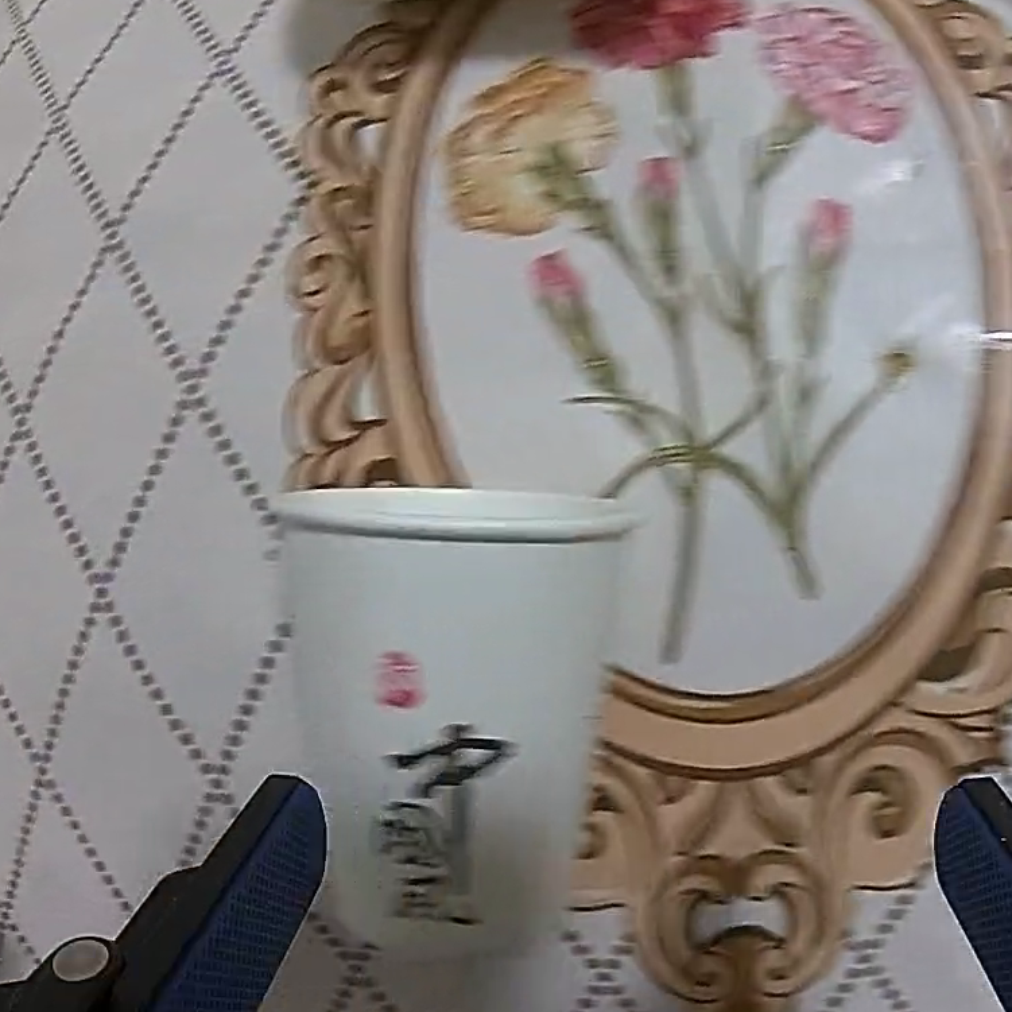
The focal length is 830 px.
Q: Would a 4cm slot accommodate the white paper cup widthwise?
A: No.
Q: Checking: how far is the white paper cup from my camera right now? Answer in cm.
A: About 13.4cm.
